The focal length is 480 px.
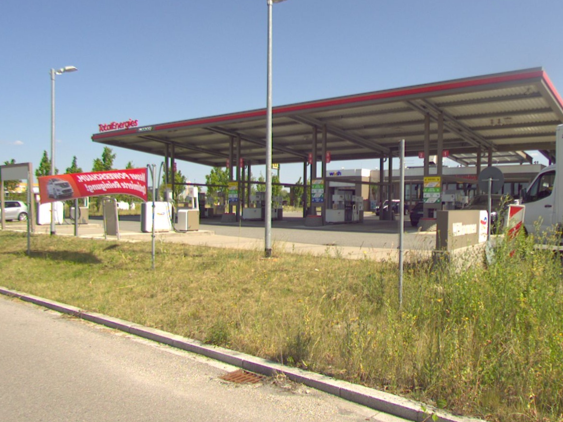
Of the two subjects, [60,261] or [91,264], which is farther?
[60,261]

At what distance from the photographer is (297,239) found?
60.1 feet

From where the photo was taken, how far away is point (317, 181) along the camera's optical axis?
27.3m

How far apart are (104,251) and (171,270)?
11.4 ft

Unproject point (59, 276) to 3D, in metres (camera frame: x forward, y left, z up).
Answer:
(10.55, 4.66, -1.34)

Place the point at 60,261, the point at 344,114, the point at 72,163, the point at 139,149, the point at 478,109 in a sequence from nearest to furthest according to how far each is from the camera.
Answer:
the point at 60,261 < the point at 478,109 < the point at 344,114 < the point at 139,149 < the point at 72,163

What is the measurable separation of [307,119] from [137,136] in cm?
1375

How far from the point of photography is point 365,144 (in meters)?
30.7

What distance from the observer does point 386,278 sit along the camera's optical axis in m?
6.83

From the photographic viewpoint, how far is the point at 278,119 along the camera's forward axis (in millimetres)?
25716

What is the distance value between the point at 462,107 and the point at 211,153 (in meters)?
22.2

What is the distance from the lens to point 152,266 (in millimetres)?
9851

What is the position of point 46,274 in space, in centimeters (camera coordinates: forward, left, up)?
(1110, 520, -137)

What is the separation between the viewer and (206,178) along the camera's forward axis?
6121 centimetres

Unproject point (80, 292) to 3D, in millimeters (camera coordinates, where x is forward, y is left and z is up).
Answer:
(9045, 3625, -1438)

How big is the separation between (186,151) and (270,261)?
30612mm

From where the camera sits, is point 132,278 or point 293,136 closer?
point 132,278

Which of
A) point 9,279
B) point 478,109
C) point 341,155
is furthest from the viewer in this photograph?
point 341,155

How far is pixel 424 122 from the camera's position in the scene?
82.7ft

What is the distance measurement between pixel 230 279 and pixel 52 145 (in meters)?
9.61

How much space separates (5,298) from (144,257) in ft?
9.08

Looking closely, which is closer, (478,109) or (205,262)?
(205,262)

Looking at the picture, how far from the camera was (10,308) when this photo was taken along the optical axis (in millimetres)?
8241
